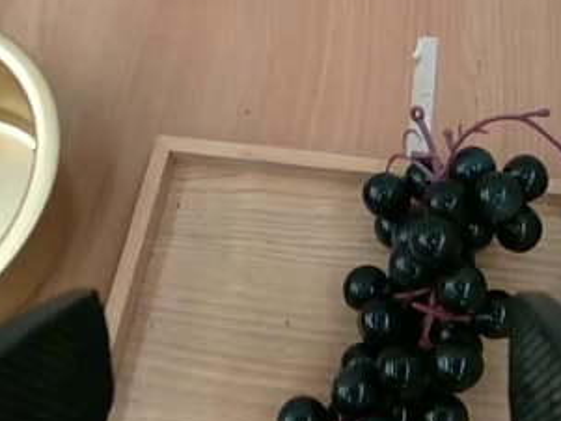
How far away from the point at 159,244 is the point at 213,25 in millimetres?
138

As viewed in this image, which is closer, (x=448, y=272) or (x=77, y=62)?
(x=448, y=272)

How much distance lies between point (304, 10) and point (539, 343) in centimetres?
35.2

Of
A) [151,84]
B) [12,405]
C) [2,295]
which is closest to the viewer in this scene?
[12,405]

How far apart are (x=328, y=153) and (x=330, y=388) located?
0.396ft

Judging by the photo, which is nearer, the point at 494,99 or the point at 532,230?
the point at 532,230

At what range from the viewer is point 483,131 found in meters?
0.374

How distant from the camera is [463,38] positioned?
40.2 centimetres

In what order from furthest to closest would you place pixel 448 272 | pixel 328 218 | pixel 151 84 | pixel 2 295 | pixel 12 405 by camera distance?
1. pixel 151 84
2. pixel 328 218
3. pixel 2 295
4. pixel 448 272
5. pixel 12 405

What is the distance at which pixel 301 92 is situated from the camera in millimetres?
402

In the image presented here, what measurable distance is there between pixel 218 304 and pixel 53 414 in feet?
0.807

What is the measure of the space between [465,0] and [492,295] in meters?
0.196

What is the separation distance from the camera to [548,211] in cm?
34.8

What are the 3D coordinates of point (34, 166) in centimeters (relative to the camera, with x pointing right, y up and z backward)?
(-10.1, 1.9, -31.8)

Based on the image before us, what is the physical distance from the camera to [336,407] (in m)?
0.300

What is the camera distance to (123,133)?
1.333 ft

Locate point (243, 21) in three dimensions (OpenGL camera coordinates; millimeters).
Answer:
(-22, 111, -425)

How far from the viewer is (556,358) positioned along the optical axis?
92mm

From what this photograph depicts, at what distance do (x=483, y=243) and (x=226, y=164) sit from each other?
0.136 m

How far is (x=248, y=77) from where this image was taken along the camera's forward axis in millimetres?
410

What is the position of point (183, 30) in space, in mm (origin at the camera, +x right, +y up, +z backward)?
(-56, 105, -428)

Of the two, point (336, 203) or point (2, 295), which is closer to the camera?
point (2, 295)

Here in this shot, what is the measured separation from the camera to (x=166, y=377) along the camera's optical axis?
1.134 feet
